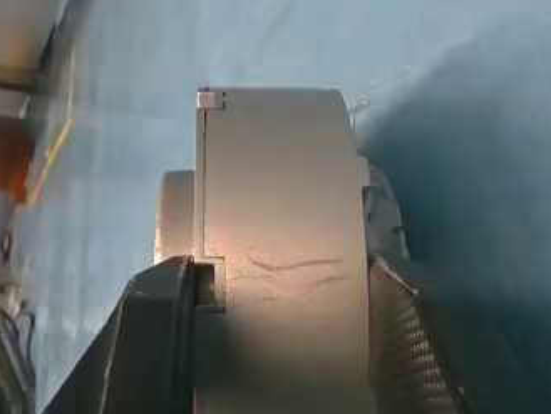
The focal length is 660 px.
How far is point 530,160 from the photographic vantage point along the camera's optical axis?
0.408 feet

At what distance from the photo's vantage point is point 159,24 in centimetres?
38.2

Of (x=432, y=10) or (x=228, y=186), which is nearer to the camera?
(x=228, y=186)

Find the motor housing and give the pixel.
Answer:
[278,349]

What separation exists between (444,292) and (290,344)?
0.075 feet

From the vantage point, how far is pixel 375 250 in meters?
0.099

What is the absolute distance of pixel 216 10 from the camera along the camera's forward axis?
0.293m

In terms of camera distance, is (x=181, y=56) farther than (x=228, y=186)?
Yes

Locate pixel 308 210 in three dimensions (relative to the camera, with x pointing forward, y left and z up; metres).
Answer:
(0.099, -0.005, -0.001)

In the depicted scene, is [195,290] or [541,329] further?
[541,329]

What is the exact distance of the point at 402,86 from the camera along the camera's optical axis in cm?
16.2

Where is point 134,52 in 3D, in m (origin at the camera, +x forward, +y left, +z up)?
(0.438, 0.095, 0.104)

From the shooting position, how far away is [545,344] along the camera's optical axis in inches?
4.57

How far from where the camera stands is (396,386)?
0.277ft

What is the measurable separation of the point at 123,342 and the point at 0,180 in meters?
0.976

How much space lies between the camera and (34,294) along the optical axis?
2.572ft

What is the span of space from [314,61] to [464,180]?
8.2 centimetres
